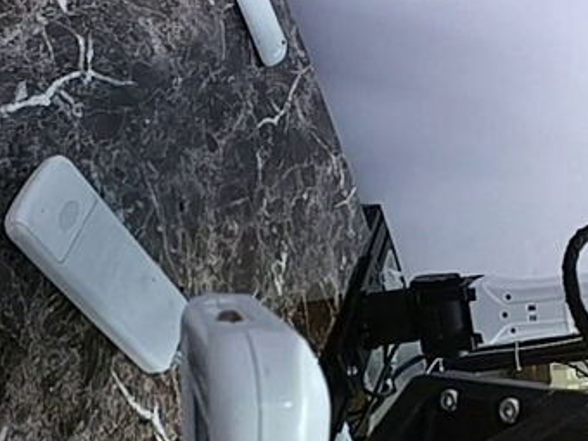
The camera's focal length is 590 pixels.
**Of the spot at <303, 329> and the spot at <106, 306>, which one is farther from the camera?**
the spot at <303, 329>

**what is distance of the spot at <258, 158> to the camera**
52.7 centimetres

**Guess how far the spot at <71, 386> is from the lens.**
28.3 centimetres

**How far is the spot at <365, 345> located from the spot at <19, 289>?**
45.7 centimetres

